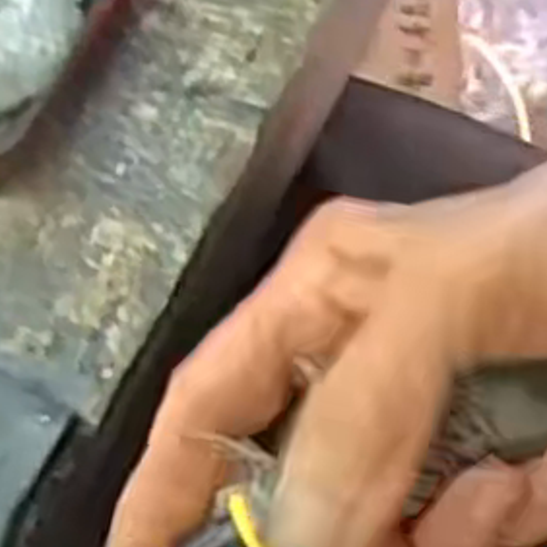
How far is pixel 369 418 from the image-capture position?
205mm

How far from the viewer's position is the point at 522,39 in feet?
3.736

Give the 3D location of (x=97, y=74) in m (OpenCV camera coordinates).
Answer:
(-0.045, -0.051, 0.337)

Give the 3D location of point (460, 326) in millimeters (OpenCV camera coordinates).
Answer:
(31, 9, 205)

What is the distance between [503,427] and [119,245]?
12.0 centimetres

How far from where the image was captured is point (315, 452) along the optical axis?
21.0 centimetres

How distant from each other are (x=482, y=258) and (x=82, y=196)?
142 mm

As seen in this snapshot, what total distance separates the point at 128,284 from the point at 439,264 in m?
0.118

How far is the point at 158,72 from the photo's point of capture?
0.338 metres

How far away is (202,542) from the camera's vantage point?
241 mm

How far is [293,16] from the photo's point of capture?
34.7 centimetres

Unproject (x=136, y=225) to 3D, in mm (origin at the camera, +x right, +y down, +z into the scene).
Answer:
(-33, -11, 314)

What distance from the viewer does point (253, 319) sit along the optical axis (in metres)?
0.246

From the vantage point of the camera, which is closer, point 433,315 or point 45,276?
point 433,315

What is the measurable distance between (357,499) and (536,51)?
3.218 ft

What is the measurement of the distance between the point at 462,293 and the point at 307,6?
16.3 centimetres

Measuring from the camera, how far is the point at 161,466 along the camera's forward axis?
0.801ft

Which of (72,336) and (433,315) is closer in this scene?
(433,315)

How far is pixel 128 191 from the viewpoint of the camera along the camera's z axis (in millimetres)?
320
